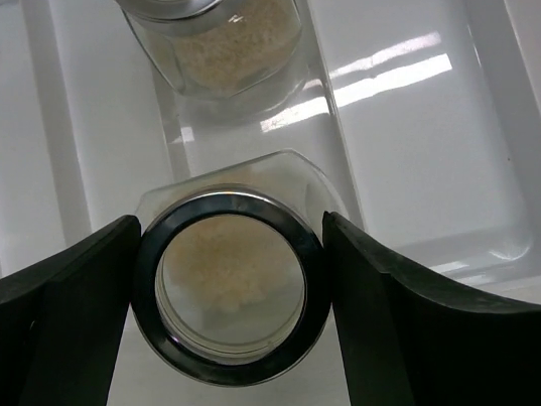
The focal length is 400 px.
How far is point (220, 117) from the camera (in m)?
0.268
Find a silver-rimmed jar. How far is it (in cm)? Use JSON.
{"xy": [231, 299], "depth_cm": 13.7}
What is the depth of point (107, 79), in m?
0.285
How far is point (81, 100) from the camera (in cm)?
28.7
